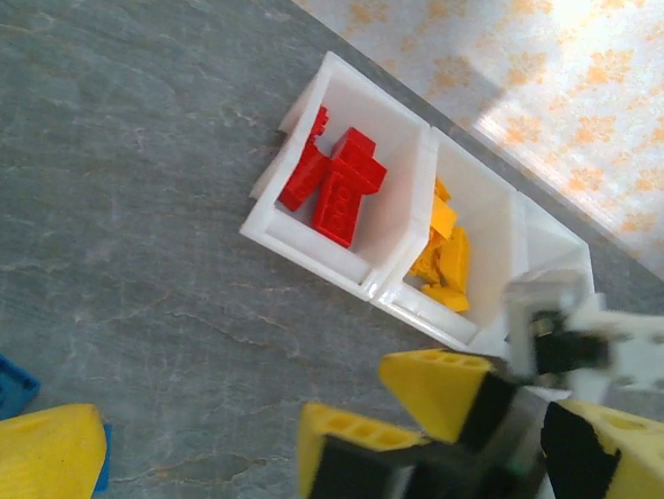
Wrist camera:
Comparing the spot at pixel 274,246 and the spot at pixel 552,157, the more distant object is the spot at pixel 552,157.
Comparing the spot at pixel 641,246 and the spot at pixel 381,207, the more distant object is the spot at pixel 641,246.
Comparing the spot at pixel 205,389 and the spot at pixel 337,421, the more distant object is the spot at pixel 205,389.
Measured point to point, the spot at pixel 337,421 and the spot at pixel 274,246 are 174 millimeters apart.
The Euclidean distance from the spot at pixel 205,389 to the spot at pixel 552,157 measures 620 millimeters.
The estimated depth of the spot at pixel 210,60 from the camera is 423 millimeters.
